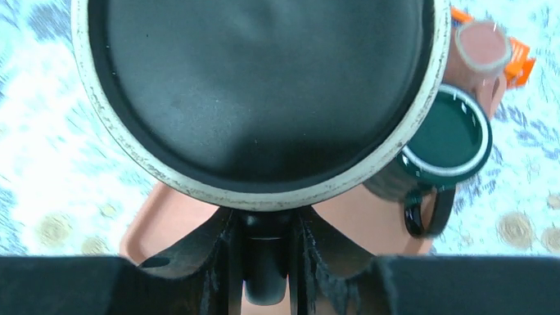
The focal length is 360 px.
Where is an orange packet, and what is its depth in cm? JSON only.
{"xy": [518, 68], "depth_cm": 35.2}
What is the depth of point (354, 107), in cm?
9.3
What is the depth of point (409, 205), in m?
0.305
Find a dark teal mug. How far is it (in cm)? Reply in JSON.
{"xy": [444, 155], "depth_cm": 25.2}
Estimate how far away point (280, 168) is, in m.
0.093
